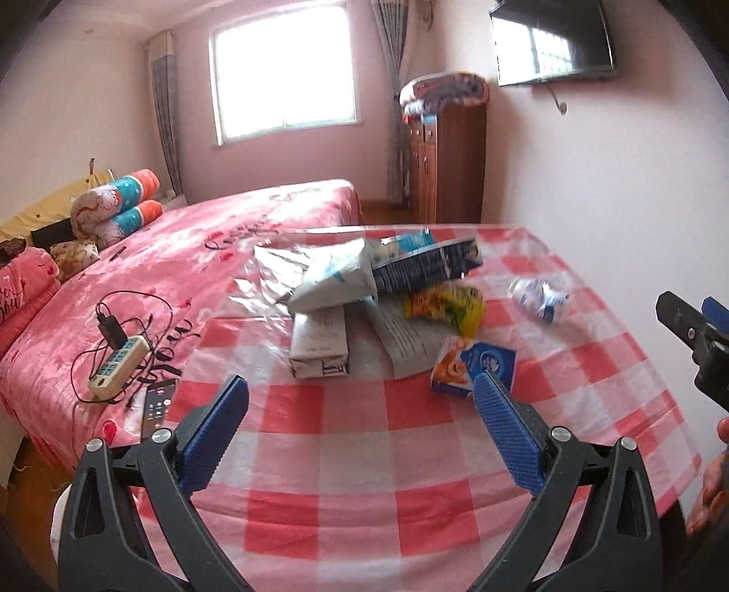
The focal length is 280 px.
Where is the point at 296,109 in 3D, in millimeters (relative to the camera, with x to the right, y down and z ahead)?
(-613, -1822, 2207)

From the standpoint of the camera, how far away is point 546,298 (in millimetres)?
303

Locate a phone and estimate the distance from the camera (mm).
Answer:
(157, 405), 330 mm

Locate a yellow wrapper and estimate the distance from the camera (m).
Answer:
(451,301), 0.280 m

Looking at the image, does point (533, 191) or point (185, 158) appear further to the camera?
point (185, 158)

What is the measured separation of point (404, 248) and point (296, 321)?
181 mm

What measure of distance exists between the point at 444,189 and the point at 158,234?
1640mm

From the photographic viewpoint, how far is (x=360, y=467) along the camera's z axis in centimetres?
19.0

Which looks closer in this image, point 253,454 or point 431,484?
point 431,484

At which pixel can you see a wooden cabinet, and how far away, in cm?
(447,164), 142.9 cm

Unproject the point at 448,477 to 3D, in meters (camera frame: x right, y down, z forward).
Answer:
(0.068, 0.138, 0.174)

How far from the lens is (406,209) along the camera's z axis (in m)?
2.51

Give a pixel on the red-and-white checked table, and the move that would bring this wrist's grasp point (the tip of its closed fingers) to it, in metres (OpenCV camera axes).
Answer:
[346, 456], offset (-0.010, 0.093, 0.068)

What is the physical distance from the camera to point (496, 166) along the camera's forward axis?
4.212ft

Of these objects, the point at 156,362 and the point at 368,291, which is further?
the point at 156,362

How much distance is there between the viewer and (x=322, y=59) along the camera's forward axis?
1.89 m

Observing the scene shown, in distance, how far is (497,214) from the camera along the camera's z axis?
1373 mm

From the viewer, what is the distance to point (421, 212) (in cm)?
201.5

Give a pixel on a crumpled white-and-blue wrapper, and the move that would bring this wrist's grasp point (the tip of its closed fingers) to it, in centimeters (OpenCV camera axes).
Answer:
[540, 298], offset (23.4, -3.3, 17.8)

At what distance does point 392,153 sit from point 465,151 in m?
1.09

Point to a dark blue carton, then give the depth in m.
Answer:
(428, 269), 0.295 m

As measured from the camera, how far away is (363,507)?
0.528 ft

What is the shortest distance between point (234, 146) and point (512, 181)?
8.124ft
